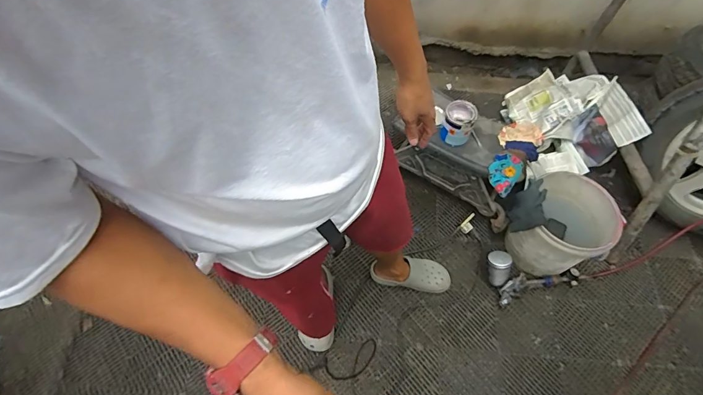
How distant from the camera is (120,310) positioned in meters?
0.357

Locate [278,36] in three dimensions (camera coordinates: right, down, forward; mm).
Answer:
(-52, -116, 273)

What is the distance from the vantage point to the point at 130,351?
1262 millimetres

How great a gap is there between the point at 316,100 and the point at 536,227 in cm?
103.0

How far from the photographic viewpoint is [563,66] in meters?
1.897

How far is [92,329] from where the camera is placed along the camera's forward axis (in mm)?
1285

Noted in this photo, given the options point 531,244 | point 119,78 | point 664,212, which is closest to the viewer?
point 119,78

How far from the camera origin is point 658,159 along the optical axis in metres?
1.265

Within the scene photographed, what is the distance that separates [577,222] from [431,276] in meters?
0.512

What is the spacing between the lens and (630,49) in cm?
177.7

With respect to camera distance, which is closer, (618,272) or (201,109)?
(201,109)

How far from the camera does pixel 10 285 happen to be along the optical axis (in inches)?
11.76

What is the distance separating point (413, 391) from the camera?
3.930 feet

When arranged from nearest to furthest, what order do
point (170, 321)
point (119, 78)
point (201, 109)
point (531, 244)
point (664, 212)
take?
point (119, 78)
point (201, 109)
point (170, 321)
point (531, 244)
point (664, 212)

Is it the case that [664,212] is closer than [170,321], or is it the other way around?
[170,321]

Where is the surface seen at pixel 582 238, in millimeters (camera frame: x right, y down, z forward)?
(731, 130, 1158)

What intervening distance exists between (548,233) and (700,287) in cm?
72.0

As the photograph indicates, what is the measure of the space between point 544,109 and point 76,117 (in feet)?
5.451

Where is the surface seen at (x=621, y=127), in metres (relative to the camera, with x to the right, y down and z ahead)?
(1.034, -0.269, 1.387)

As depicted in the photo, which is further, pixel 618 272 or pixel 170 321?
pixel 618 272

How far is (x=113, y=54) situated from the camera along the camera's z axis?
20.8 centimetres

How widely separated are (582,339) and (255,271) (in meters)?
1.215

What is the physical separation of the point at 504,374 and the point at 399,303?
0.407 m
